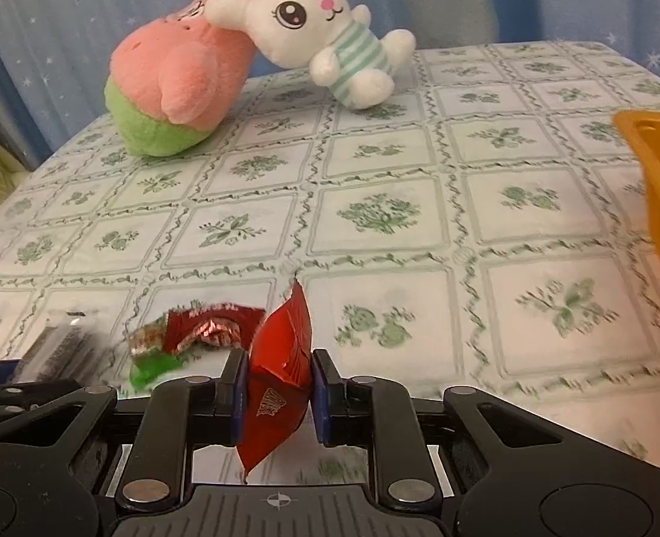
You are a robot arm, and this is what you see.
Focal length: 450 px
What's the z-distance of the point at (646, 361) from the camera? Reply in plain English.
The depth of the point at (646, 361) is 0.170 m.
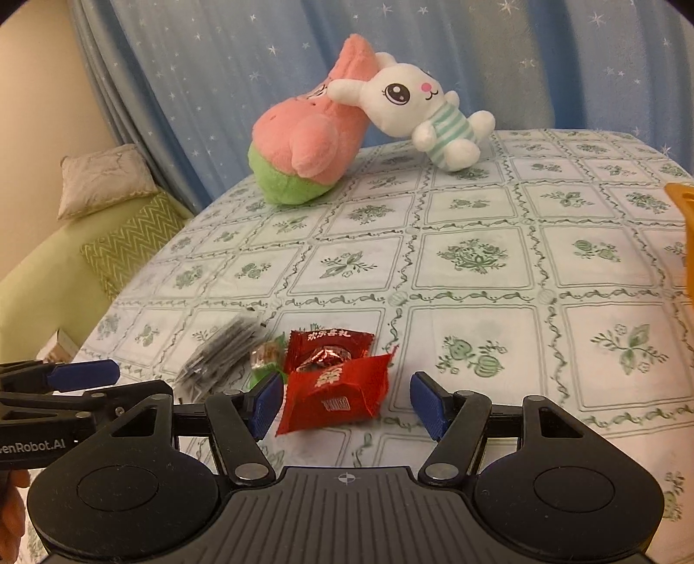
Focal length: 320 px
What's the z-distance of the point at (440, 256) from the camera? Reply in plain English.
The depth of the point at (440, 256) is 0.238 m.
